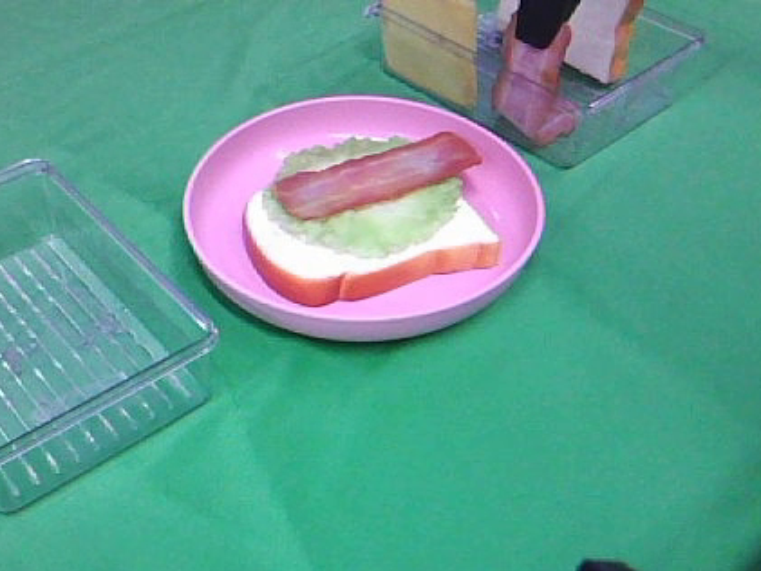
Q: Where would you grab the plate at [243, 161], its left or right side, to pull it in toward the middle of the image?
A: Right
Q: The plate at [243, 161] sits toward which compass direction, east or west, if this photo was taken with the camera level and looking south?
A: East
